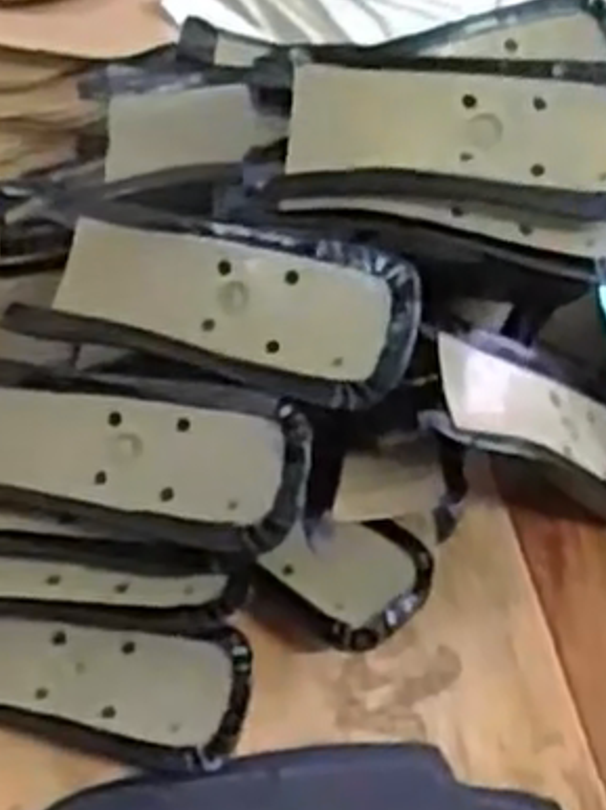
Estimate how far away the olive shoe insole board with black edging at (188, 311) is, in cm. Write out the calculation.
Endpoints: (64, 258), (416, 345)
Real span ≈ 10.4 cm
Span in pixels = √((416 - 64)² + (345 - 258)²) = 363 px
Focal length ≈ 1390 px
Depth = focal length · real span / span in pixels = 1390 · 10.4 / 363 = 39.8 cm
